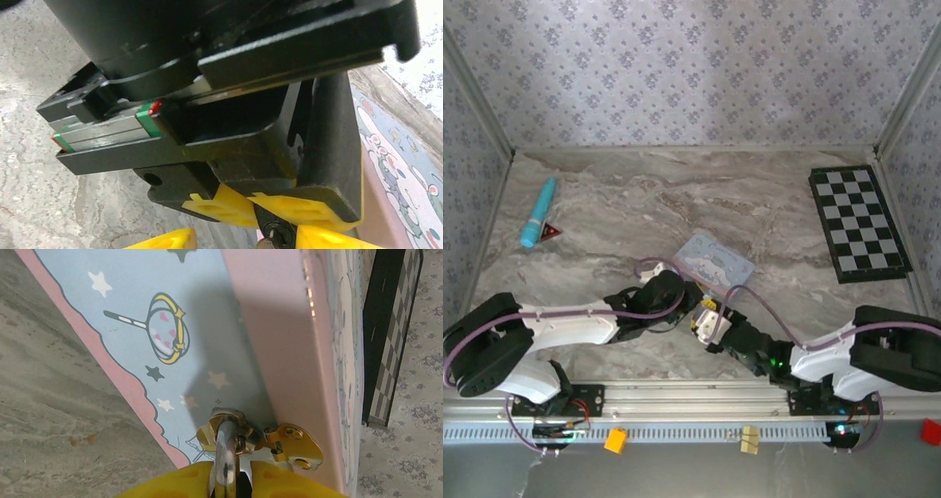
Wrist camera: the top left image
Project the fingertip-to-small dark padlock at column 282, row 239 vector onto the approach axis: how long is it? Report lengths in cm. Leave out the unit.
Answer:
1.2
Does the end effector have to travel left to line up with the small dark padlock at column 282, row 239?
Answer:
no
